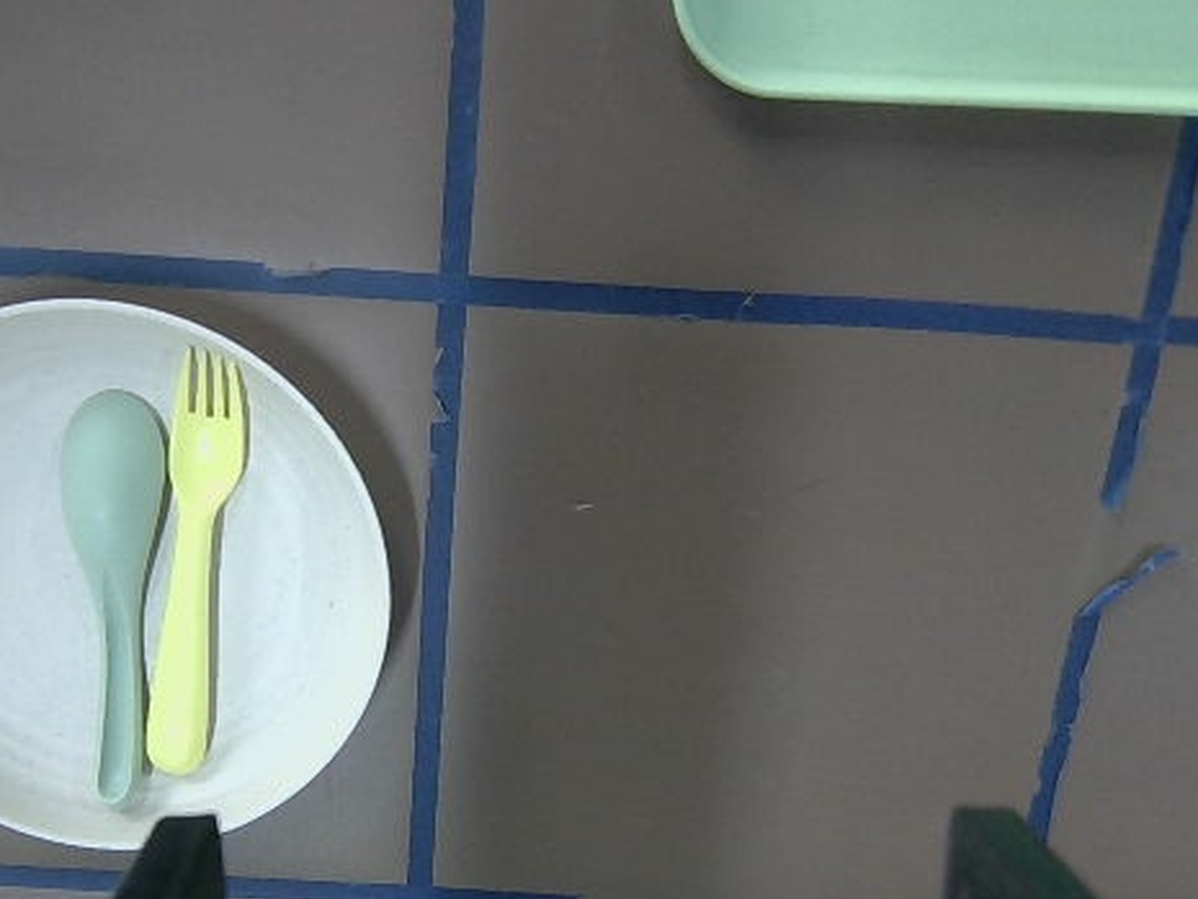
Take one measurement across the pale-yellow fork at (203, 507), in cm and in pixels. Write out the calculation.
Physical size ≈ 15.6 cm
Edge pixels: (183, 775), (216, 354)
Size in the image = √((216 − 183)² + (775 − 354)²) = 422 px
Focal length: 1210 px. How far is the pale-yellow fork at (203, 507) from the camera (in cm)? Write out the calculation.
Depth = focal length × physical size / size in the image = 1210 × 15.6 / 422 = 44.7 cm
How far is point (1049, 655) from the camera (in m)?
0.45
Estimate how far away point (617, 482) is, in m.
0.43
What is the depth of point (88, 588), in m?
0.44
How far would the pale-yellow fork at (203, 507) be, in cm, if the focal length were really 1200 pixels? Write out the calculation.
Depth = focal length × physical size / size in the image = 1200 × 15.6 / 422 = 44.4 cm
